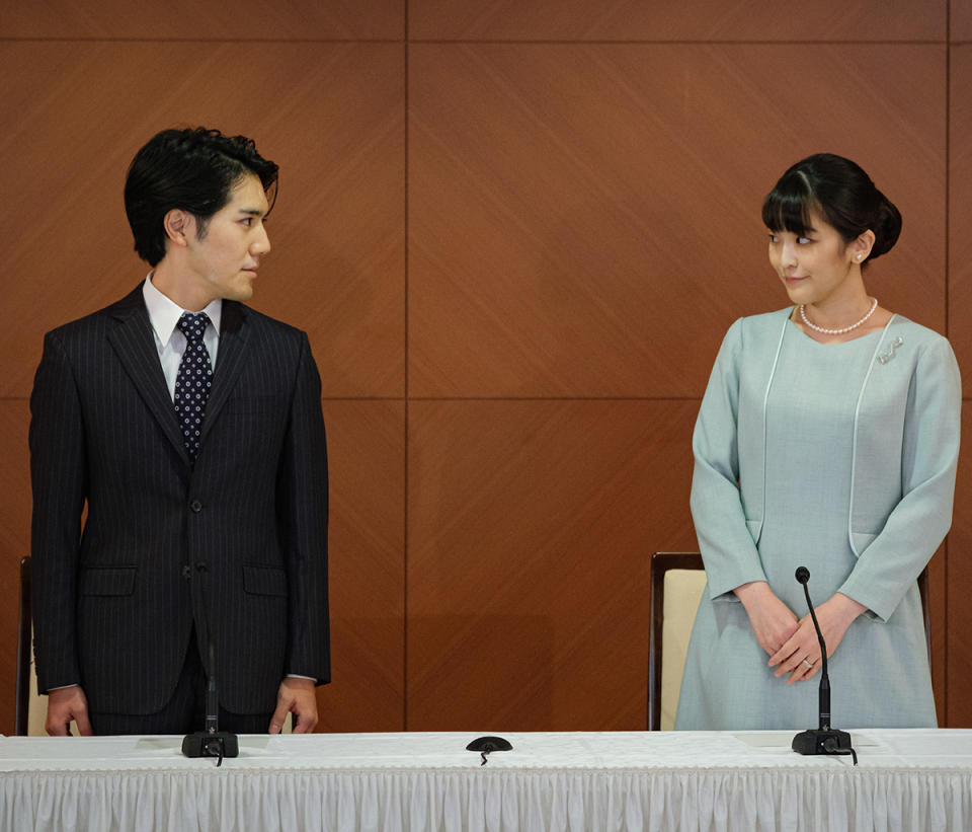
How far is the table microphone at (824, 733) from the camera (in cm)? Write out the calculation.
Edge pixels: (803, 566), (854, 763)
True size parallel to the image plane ≈ 31.3 cm
Apparent size = √((854 - 803)² + (763 - 566)²) = 203 px
Focal length ≈ 4880 px
Depth = focal length × true size / apparent size = 4880 × 31.3 / 203 = 752.4 cm
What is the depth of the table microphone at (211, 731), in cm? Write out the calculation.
Edge pixels: (198, 570), (198, 759)
True size parallel to the image plane ≈ 28.9 cm
Apparent size = 759 - 570 = 189 px
Depth = focal length × true size / apparent size = 4880 × 28.9 / 189 = 746.2 cm
